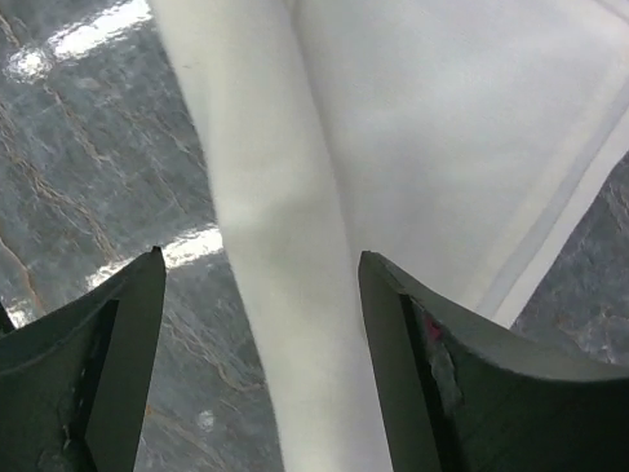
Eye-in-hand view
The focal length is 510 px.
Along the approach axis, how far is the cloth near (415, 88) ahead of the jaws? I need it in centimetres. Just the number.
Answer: 8.3
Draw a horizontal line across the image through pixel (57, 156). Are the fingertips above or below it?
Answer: below
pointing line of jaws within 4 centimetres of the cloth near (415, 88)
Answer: nope
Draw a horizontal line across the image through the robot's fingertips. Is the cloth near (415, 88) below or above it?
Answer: above
